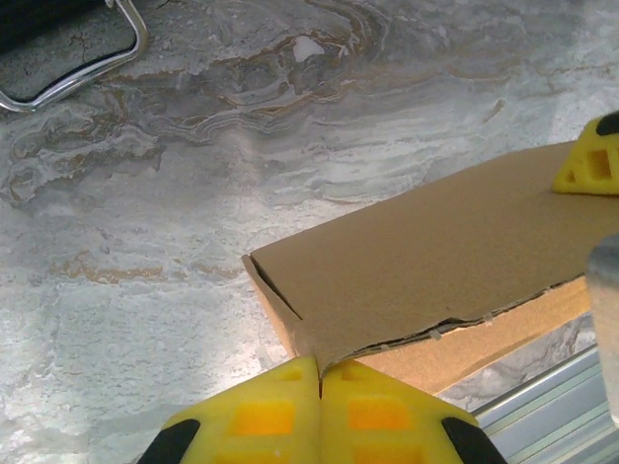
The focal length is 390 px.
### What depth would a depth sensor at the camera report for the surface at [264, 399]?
7.0 cm

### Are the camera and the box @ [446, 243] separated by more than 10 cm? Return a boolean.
true

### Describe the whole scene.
A brown object lies at an angle on a grey, marbled surface, with yellow gripper fingers at the bottom and another yellow piece at the right. A curved, shiny metal piece is attached to something dark in the top left corner. Grooved silver metal runs along the bottom right.

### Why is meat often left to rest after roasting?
Resting helps the meat hold on to its juices when it is cut.

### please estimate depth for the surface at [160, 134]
26.3 cm

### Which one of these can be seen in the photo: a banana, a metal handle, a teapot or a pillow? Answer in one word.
Handle

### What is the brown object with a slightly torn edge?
It is a cardboard box.

